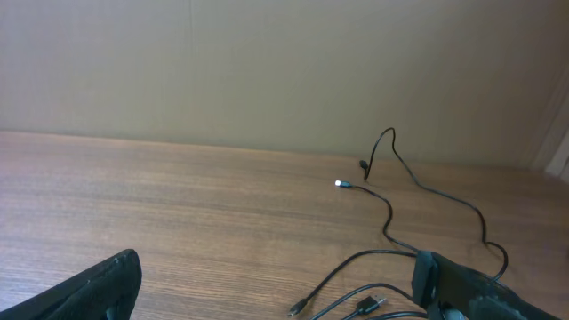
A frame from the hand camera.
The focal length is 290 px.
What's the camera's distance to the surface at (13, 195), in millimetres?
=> About 437 millimetres.
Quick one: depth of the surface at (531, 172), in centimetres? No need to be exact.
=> Maybe 60 centimetres.
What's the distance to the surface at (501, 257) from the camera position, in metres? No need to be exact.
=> 0.37 metres from the camera.
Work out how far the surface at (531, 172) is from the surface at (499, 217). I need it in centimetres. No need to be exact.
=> Around 24 centimetres, point to point.
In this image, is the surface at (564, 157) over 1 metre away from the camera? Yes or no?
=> No.
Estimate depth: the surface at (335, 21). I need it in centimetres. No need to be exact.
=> Depth: 53 centimetres.
